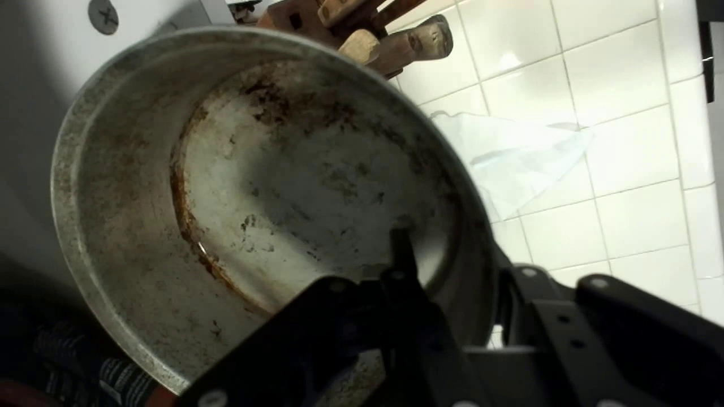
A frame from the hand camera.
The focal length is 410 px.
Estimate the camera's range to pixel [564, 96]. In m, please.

approximately 0.580 meters

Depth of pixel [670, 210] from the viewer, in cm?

approximately 61.5 centimeters

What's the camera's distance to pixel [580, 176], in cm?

approximately 62.3 centimeters

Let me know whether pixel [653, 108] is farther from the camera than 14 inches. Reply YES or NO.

YES

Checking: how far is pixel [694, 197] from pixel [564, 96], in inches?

approximately 9.6 inches

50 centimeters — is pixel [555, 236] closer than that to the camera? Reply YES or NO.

NO

